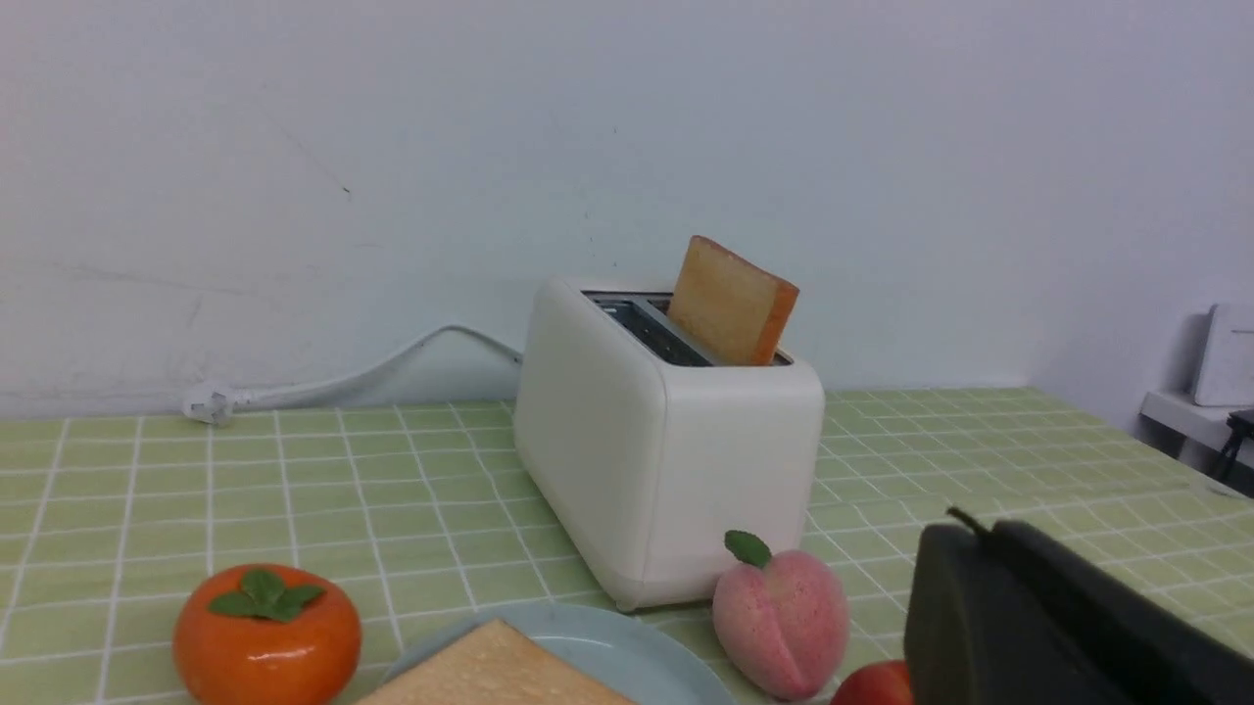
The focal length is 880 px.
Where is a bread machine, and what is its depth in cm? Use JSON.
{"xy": [676, 451], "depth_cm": 49.9}
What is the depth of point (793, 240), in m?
0.90
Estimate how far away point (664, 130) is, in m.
0.79
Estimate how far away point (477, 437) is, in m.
0.78
